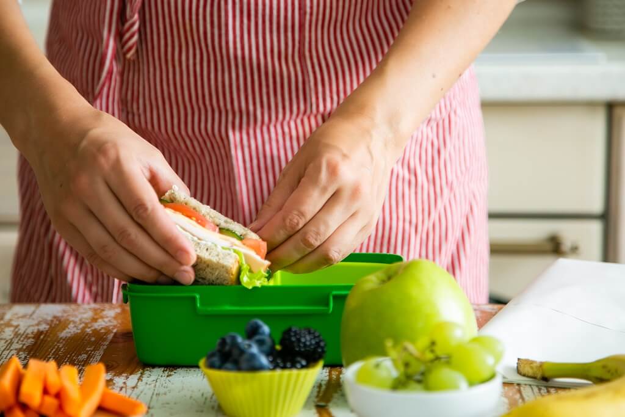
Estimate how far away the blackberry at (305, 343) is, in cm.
71.6
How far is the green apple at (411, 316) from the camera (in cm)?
74.2
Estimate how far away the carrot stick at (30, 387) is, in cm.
71.5
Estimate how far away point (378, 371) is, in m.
0.667
